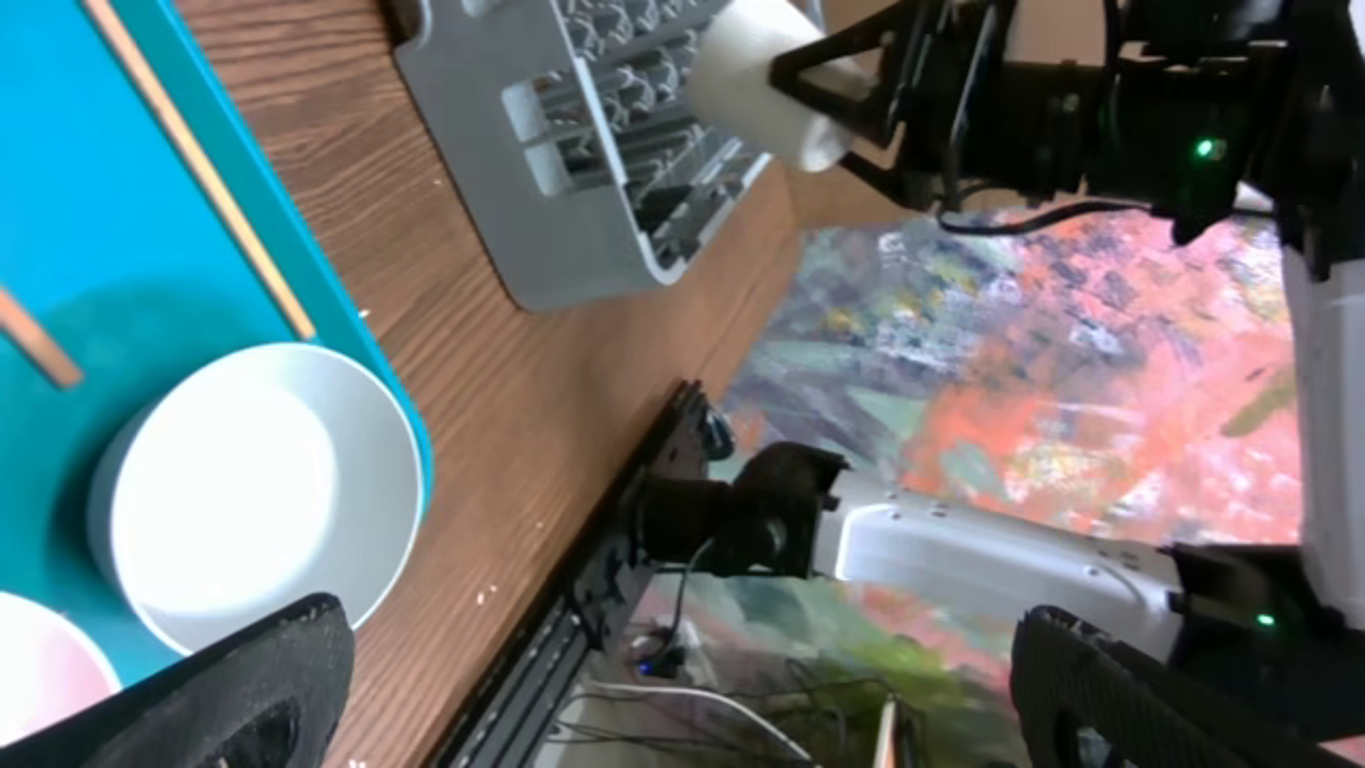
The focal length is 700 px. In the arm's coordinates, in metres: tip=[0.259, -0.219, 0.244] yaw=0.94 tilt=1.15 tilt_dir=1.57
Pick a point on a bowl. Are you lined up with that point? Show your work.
Bowl: at (252, 510)
Going straight down, the gripper lands: left of the image
Error right in the image ≈ 0.084 m
Error up in the image ≈ 0.001 m
Image right, in the arm's axes = (cos(yaw), sin(yaw)) = (cos(0.94), sin(0.94)) = (0.590, 0.808)
Image up, in the arm's axes = (-sin(yaw), cos(yaw)) = (-0.808, 0.590)
Move = error right × image right + error up × image up = 0.084 × (0.590, 0.808) + 0.001 × (-0.808, 0.590) = (0.049, 0.068) m
Goal = tip + move = (0.259, -0.219) + (0.049, 0.068) = (0.308, -0.151) m
Distance to move = √(0.049² + 0.068²) = 0.084 m
Lined up (within 0.02 m)? 0.084 ≥ 0.02, so no
